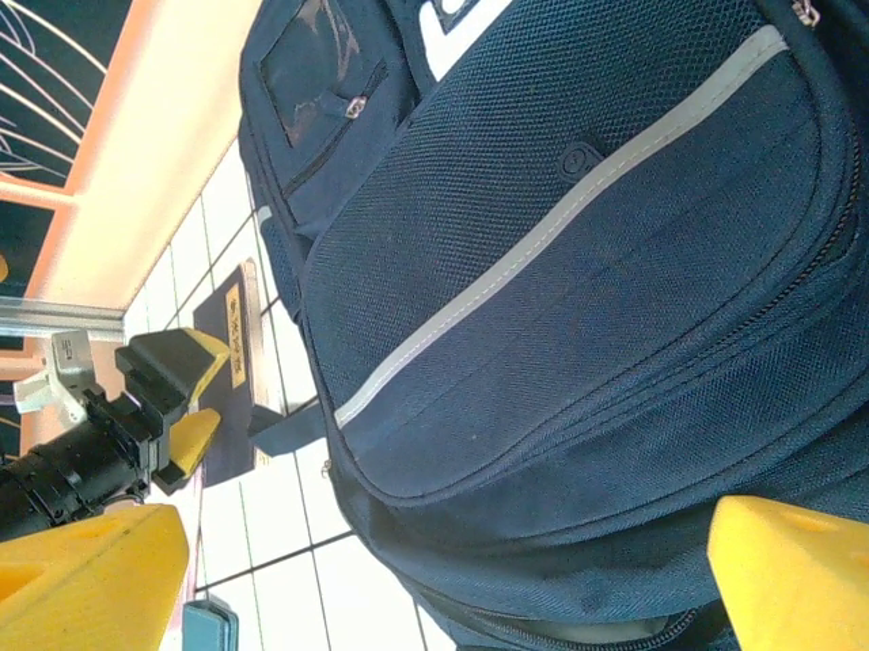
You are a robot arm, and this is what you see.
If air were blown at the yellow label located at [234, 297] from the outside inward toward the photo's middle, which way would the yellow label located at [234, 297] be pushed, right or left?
Right
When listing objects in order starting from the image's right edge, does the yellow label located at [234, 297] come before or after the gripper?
After
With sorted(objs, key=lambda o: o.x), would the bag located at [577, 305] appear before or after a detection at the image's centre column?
After
